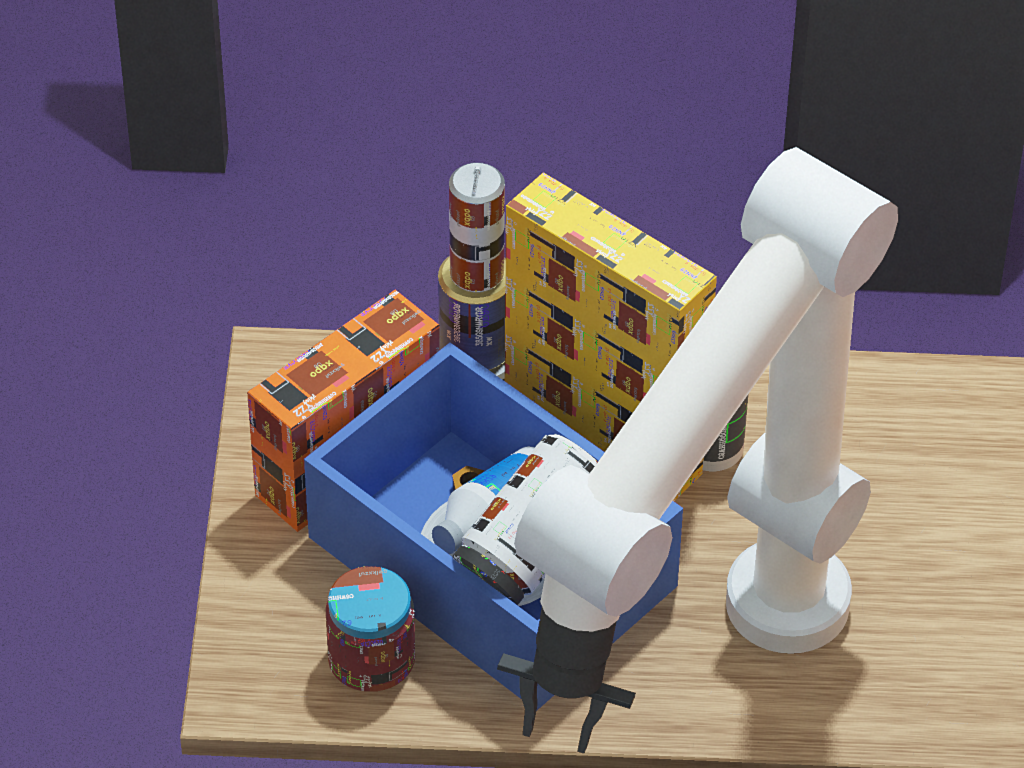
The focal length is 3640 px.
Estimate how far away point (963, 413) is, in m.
3.629
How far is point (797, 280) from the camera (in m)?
3.014
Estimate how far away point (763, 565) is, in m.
3.394
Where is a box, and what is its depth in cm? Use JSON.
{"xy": [592, 309], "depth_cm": 342.1}
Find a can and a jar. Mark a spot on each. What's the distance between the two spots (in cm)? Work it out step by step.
Can: at (476, 228), depth: about 346.0 cm
Jar: at (370, 629), depth: about 333.0 cm
Difference in the image plane: about 38.5 cm
Depth difference = 346.0 - 333.0 = 13.0 cm
Straight-line distance = sqrt(difference in the image plane^2 + depth difference^2) = sqrt(38.5^2 + 13.0^2) = 40.6 cm
